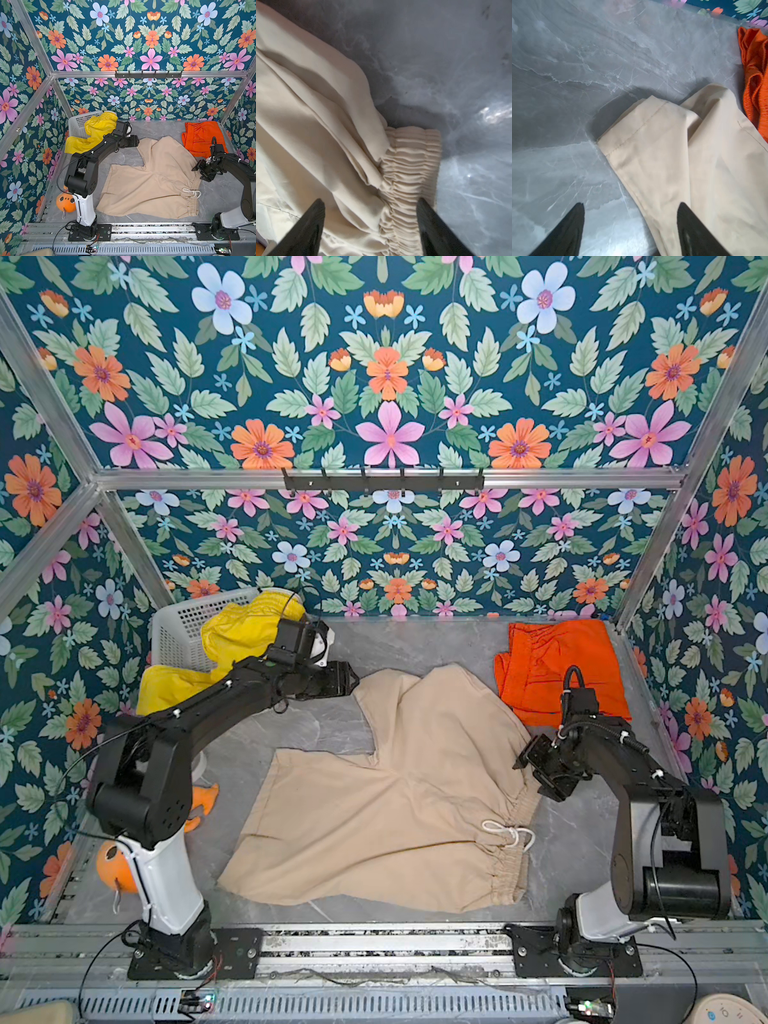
What's the distance from my viewpoint to the gathered elastic waistband at 410,166, in metres? Answer: 0.090
which direction should the robot hand go, and how much, to face the gathered elastic waistband at 410,166 straight on
(Unit: metres) Positive means right and down. Answer: (0.027, -0.025)
